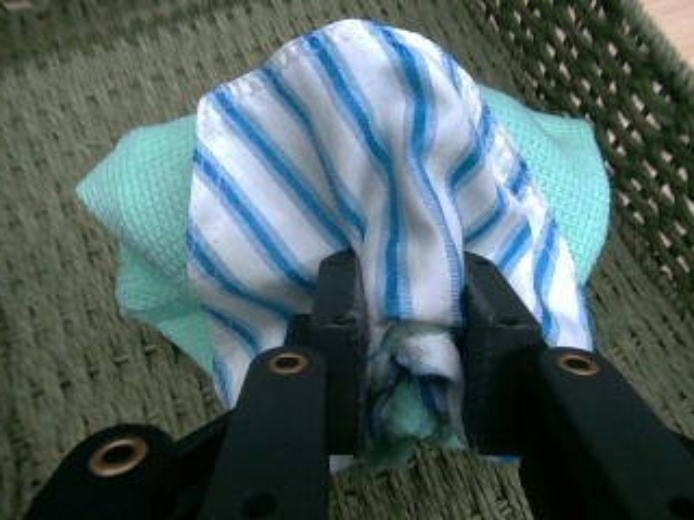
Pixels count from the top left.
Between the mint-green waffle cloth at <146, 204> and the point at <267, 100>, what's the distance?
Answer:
37 mm
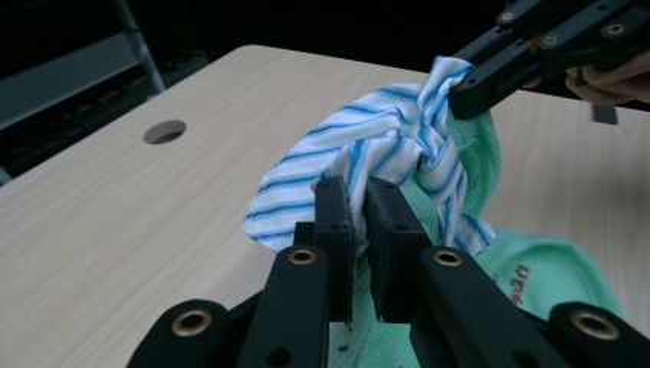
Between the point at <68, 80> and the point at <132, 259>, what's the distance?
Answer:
1595 mm
